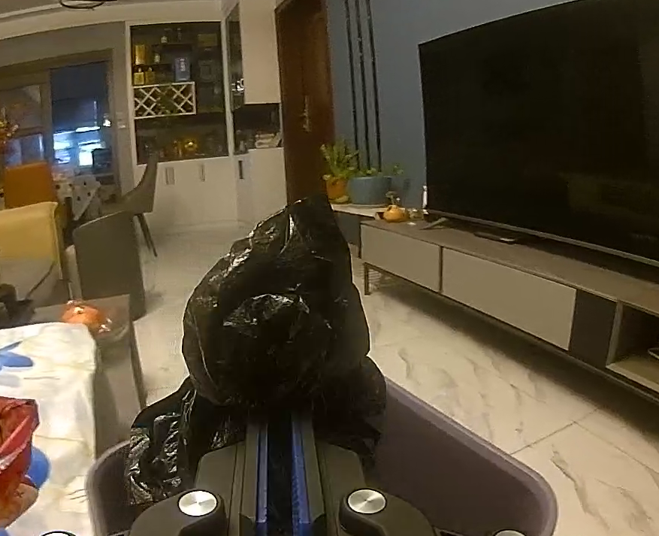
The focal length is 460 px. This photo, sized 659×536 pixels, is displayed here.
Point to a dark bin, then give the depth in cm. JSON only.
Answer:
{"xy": [476, 470], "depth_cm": 25.6}

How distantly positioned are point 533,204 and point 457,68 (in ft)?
2.253

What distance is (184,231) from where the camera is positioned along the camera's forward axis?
15.382 feet

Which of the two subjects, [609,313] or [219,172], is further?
[219,172]

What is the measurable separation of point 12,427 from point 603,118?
158.2cm

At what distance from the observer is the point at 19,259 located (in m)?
1.750

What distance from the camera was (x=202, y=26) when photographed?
177.89 inches

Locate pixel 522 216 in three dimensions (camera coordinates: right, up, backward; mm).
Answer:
(740, 204, -1667)

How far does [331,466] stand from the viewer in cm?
9.1

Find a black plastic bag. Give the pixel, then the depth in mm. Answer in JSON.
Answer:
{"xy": [277, 320], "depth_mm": 107}

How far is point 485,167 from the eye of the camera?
1807 mm

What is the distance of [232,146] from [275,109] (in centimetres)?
68.5

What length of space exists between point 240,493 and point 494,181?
1870 millimetres

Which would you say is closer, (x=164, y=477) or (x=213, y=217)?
(x=164, y=477)

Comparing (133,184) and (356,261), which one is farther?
(133,184)

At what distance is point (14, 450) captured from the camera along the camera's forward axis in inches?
5.35

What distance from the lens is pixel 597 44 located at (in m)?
1.176

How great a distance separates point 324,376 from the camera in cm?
11.2

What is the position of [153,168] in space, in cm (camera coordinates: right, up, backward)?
(-146.7, 86.0, -368.2)
